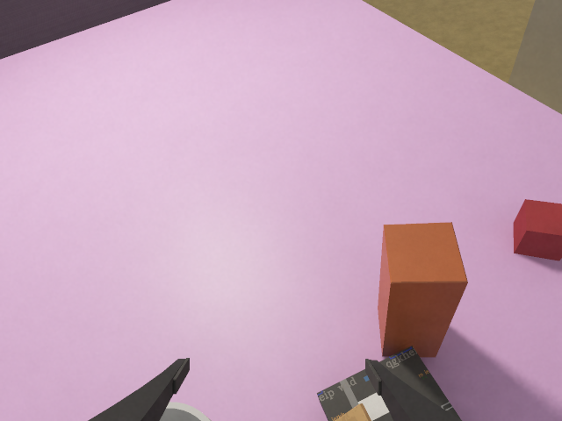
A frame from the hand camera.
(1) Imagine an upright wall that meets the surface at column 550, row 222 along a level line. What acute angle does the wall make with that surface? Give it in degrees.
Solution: About 90°
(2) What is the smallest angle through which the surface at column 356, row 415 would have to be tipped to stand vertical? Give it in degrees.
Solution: About 57°
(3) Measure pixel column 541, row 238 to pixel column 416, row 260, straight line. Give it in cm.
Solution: About 20.5 centimetres
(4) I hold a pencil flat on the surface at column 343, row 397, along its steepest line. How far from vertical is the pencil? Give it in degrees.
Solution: About 90°
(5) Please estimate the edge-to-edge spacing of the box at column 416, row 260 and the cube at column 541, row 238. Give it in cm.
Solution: About 11.8 centimetres
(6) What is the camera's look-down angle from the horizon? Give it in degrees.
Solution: About 49°
